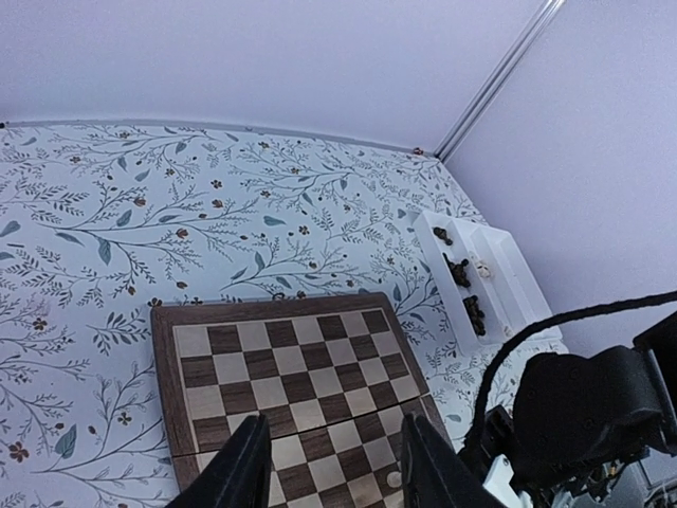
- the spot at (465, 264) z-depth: 60 centimetres.
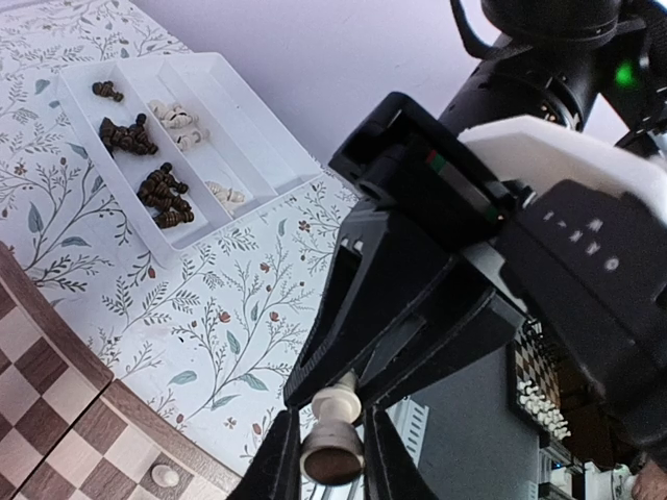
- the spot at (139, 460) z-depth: 19 centimetres.
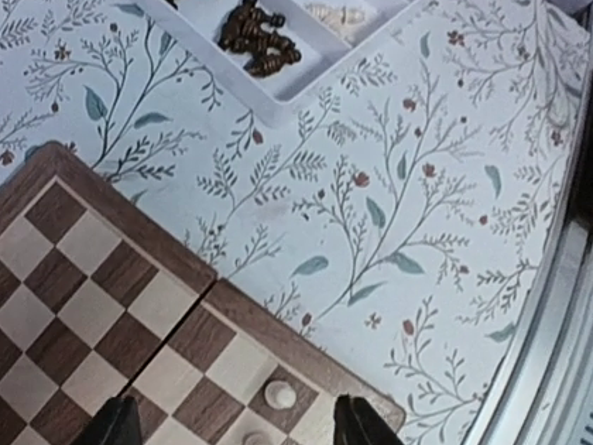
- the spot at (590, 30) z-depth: 46 centimetres.
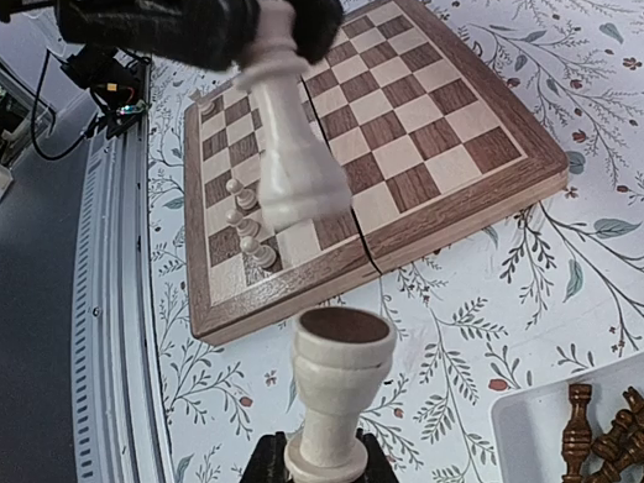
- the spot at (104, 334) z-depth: 37 centimetres.
